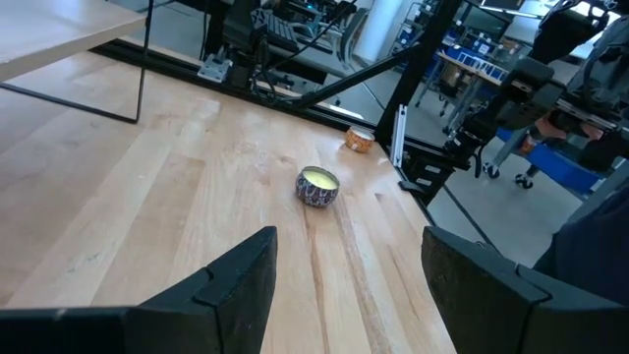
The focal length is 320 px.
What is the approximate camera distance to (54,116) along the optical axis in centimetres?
40.4

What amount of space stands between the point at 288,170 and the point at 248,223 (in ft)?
0.514

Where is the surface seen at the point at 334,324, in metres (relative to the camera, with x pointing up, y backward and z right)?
(-0.137, -0.303, 0.017)

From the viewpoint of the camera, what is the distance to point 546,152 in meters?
3.295

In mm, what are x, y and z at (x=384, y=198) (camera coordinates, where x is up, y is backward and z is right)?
(-31, -556, 118)

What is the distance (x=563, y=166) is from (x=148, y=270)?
387.1cm

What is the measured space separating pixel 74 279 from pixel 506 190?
4.025 meters

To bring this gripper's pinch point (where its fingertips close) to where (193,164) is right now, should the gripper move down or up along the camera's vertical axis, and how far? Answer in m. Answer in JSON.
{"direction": "up", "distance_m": 0.040}

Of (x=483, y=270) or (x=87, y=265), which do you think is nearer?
(x=483, y=270)

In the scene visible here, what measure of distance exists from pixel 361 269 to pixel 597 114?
1.352 ft

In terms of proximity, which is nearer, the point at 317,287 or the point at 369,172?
the point at 317,287

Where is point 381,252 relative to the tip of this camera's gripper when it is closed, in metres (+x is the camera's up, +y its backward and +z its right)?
(-0.077, -0.314, 0.076)

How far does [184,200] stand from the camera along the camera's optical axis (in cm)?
36.7

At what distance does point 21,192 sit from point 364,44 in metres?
4.620

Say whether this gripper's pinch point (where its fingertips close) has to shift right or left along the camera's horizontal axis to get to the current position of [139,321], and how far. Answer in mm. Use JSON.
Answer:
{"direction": "left", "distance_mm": 32}

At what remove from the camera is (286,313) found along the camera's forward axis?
29.4 cm

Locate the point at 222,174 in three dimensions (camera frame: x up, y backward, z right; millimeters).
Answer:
(8, -438, -130)

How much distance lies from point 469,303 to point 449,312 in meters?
0.012

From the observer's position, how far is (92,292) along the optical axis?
0.245 m

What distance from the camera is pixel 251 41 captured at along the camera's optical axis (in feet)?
2.076

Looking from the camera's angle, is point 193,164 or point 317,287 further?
point 193,164

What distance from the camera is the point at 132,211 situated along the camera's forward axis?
0.325 meters

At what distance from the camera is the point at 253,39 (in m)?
0.633

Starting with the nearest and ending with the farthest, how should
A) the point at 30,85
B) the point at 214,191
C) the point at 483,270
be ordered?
1. the point at 483,270
2. the point at 214,191
3. the point at 30,85

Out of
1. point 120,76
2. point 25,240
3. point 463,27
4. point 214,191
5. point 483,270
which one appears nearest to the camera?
point 483,270

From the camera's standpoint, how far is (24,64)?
20.5 centimetres

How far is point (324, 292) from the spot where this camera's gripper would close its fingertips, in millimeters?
242
